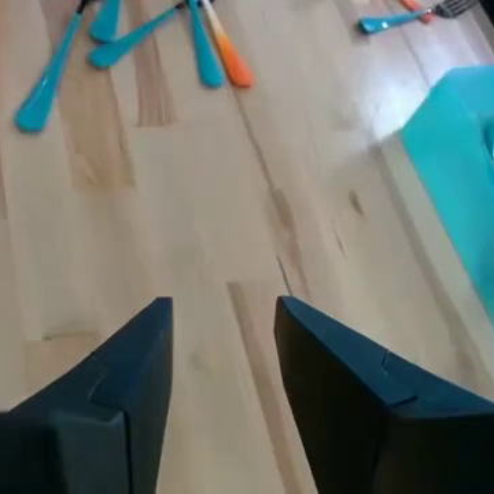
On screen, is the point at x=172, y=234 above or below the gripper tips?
Above.
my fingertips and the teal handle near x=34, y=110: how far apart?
Approx. 26.1 cm.
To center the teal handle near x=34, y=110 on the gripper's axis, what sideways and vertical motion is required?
12.0 cm left, 3.4 cm up.
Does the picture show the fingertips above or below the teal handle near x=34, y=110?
Below.
